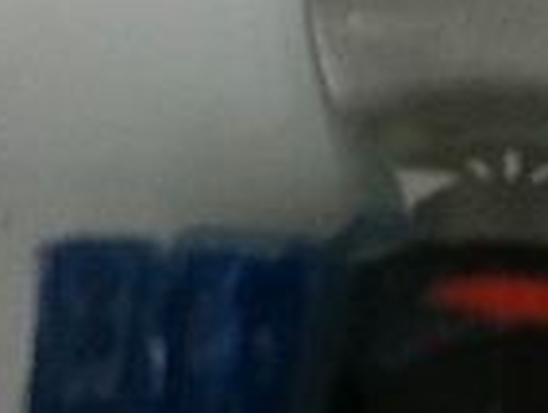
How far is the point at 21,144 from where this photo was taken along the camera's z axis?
0.116 metres

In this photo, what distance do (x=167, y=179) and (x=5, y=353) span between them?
0.021 meters

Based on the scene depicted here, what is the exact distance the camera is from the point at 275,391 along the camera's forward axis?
61mm

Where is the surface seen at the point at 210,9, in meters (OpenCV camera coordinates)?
(-0.006, -0.019, 0.117)

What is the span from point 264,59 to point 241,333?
0.059 meters

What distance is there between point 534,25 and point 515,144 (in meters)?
0.012

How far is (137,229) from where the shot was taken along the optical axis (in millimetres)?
111

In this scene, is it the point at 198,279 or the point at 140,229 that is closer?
the point at 198,279

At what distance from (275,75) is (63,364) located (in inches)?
2.36

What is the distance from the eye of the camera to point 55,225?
11.3 cm

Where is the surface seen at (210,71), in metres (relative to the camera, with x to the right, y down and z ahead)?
(-0.006, -0.013, 0.115)

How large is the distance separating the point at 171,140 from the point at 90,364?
0.057 meters

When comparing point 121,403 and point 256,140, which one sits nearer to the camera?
point 121,403

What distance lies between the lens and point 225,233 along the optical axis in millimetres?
110

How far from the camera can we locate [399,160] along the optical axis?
0.103 metres

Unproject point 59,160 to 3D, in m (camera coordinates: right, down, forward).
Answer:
(-0.020, -0.004, 0.114)

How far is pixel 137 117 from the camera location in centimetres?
11.5

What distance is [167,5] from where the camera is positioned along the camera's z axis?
118 millimetres

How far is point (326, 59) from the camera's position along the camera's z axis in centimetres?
10.8
